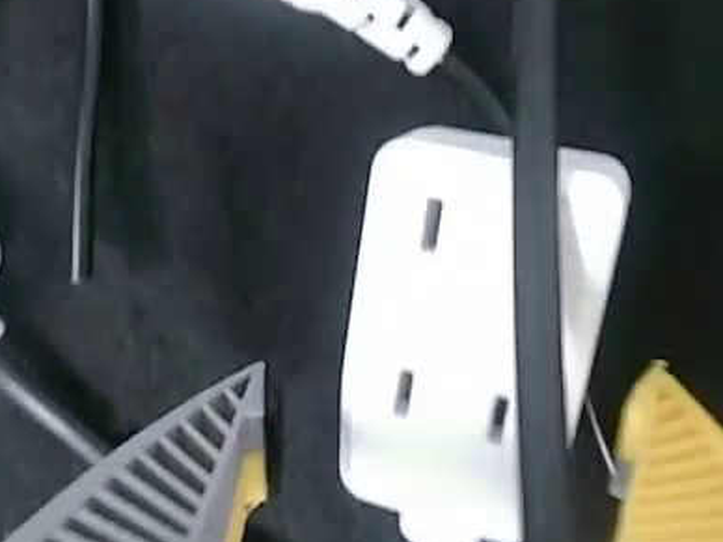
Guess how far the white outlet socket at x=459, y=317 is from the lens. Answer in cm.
About 10.5cm

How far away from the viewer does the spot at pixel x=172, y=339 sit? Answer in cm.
About 13.0cm

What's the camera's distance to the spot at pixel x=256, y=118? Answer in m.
About 0.122m

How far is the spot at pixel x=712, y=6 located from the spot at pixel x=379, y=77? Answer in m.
About 0.045m

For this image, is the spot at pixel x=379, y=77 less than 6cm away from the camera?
No

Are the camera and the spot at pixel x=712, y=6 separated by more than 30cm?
No

